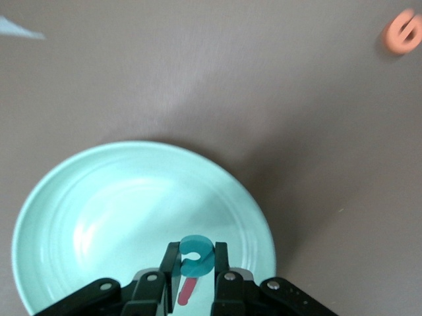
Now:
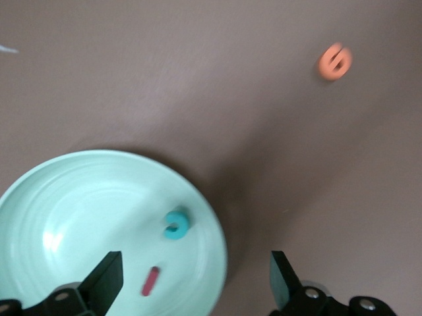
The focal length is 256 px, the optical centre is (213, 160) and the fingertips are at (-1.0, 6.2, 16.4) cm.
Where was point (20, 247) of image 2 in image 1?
[50, 250]
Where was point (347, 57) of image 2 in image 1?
[420, 26]
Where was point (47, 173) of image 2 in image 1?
[76, 169]
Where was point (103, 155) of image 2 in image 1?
[135, 148]
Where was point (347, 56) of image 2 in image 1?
[420, 24]
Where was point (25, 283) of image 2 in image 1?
[55, 288]
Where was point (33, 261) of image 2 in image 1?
[64, 263]
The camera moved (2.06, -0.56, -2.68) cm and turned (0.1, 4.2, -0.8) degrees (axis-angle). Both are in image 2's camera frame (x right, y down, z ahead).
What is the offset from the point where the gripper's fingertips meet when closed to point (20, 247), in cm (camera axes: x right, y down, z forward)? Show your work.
In image 1: (50, 250)
Lens distortion: small
With the camera's turn undone = (50, 250) rotated by (-0.1, -4.2, 0.8) degrees = (21, 253)
Disparity in y = 253 − 247 = 6 px, too small to triangulate
Depth ≈ 22.2 cm
Right of the camera ≈ -16.9 cm
Down from the camera ≈ 7.6 cm
Offset = (right, down, depth) − fingertips = (-16.9, 7.6, 22.2) − (-1.0, 6.2, 16.4) = (-15.9, 1.4, 5.8) cm
Between the fingers? no
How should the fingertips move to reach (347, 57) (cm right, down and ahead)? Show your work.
In image 1: (420, 26)
Lens distortion: small
With the camera's turn undone = (420, 26) rotated by (-0.1, -4.2, 0.8) degrees = (392, 36)
Disparity in x = 392 − 347 = 45 px
Pixels from centre = 392 − 213 = 179 px
Depth = (focal length × move right − pixels from centre × move ahead) / disparity = (256 × 2.06 − 179 × (-2.68)) / 45 = (527.36 − (-479.72)) / 45 = 1007.08 / 45 = 22.4 cm
Right of the camera ≈ 11.9 cm
Down from the camera ≈ -9.1 cm
Offset = (right, down, depth) − fingertips = (11.9, -9.1, 22.4) − (-1.0, 6.2, 16.4) = (12.9, -15.3, 6.0) cm
Between the fingers? no
